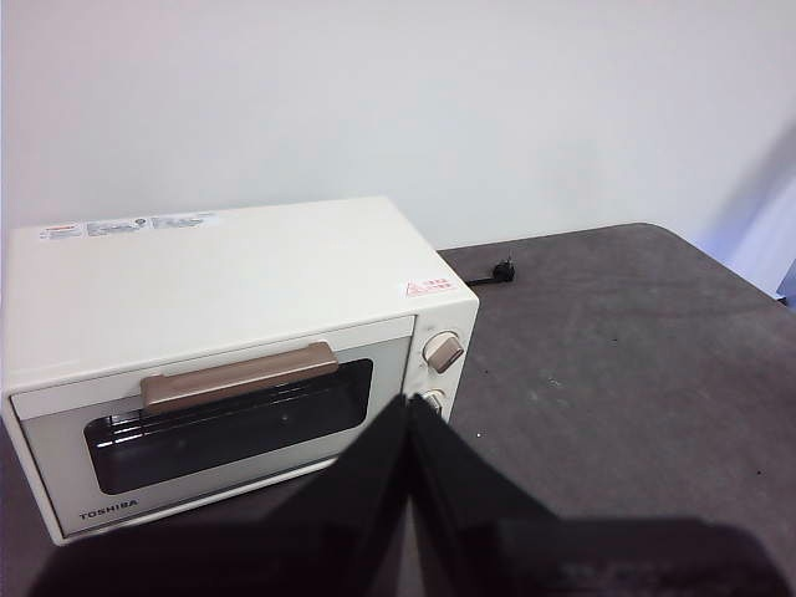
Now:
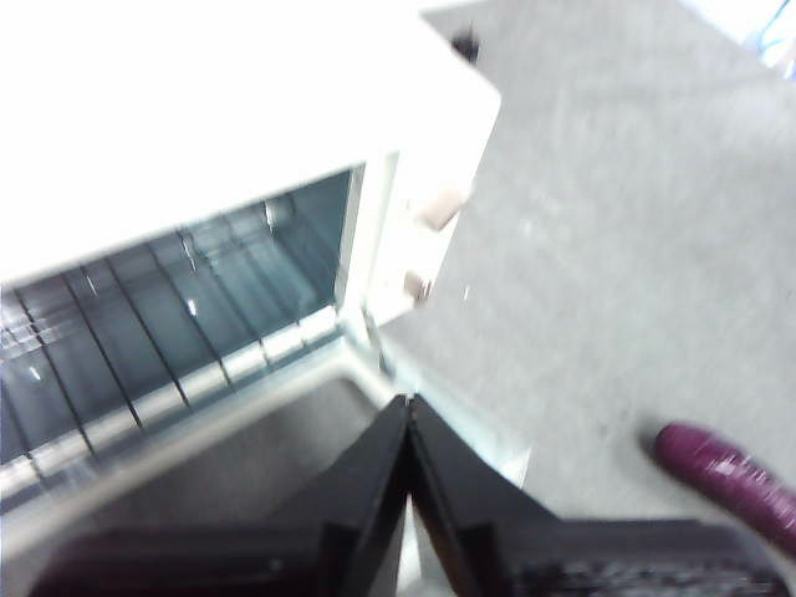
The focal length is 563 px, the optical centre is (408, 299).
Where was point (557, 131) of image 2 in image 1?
[569, 333]
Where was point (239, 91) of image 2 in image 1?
[335, 280]
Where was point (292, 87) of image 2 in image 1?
[362, 280]
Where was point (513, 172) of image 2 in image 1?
[529, 357]
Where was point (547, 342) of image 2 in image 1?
[537, 478]
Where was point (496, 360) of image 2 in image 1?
hidden
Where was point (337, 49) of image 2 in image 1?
[390, 263]
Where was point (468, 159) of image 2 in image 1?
[460, 326]
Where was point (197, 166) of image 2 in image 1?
[307, 310]
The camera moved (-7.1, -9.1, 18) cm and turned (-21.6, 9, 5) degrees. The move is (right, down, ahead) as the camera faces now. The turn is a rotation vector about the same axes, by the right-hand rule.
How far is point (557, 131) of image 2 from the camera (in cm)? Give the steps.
Match in image 1: (569, 333)
Lens distortion: small
Without the rotation = (569, 333) rotated by (21.6, -9, -5) degrees = (475, 106)
Shift in x = 475 − 557 = -82 px
Pixels from centre = 475 − 408 = 67 px
Depth = (focal length × move right − pixels from centre × move ahead) ÷ shift = (563 × (-7.1) − 67 × 18) ÷ (-82) = (-3997.3 − 1206) ÷ (-82) = -5203.3 ÷ (-82) = 63.5 cm
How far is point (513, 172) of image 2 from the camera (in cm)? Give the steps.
Match in image 1: (529, 357)
Lens distortion: small
Without the rotation = (529, 357) rotated by (21.6, -9, -5) degrees = (436, 134)
Shift in x = 436 − 513 = -77 px
Pixels from centre = 436 − 408 = 28 px
Depth = (focal length × move right − pixels from centre × move ahead) ÷ shift = (563 × (-7.1) − 28 × 18) ÷ (-77) = (-3997.3 − 504) ÷ (-77) = -4501.3 ÷ (-77) = 58.5 cm
